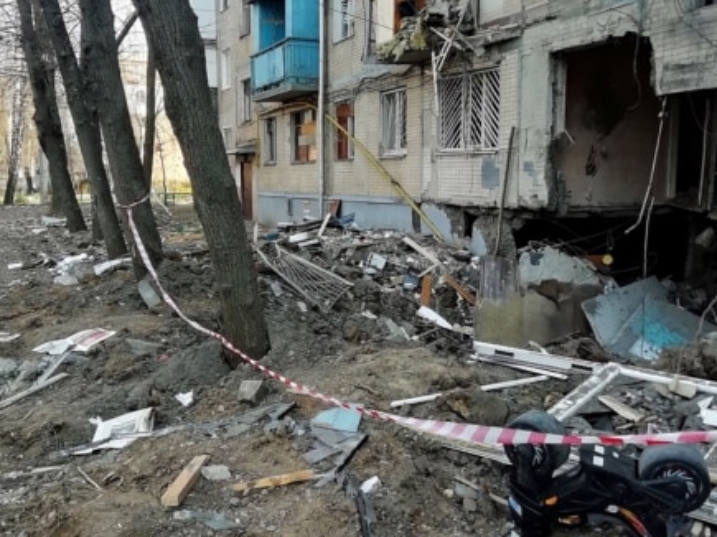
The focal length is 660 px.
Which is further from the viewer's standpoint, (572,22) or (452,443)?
(572,22)

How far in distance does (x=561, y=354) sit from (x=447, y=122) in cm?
673

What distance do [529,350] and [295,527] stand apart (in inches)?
172

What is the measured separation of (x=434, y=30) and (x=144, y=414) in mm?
8995

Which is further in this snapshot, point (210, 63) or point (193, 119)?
point (210, 63)

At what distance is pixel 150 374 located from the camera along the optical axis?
5781 millimetres

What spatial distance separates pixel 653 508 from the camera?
3058mm

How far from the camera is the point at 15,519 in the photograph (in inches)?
138

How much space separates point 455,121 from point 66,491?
10029 mm

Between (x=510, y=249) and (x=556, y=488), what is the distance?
8.20 m

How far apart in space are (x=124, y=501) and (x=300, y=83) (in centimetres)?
1460

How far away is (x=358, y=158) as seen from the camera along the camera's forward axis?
1538 centimetres

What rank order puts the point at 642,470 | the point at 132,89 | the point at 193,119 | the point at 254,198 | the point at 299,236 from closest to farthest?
1. the point at 642,470
2. the point at 193,119
3. the point at 299,236
4. the point at 254,198
5. the point at 132,89

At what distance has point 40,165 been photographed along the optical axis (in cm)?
4142

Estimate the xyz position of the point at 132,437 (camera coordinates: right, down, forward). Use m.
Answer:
(-1.56, 1.16, 4.50)

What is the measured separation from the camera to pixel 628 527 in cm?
319

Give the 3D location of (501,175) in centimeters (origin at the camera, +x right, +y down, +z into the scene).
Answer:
(236, -155, 1090)

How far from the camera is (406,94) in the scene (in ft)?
44.6

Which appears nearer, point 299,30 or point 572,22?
point 572,22

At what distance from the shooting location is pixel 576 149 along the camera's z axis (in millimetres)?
10359

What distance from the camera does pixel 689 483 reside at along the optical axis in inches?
118

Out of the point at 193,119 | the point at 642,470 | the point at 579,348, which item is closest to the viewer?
the point at 642,470

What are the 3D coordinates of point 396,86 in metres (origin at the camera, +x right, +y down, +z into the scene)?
(0.80, -3.88, 13.83)
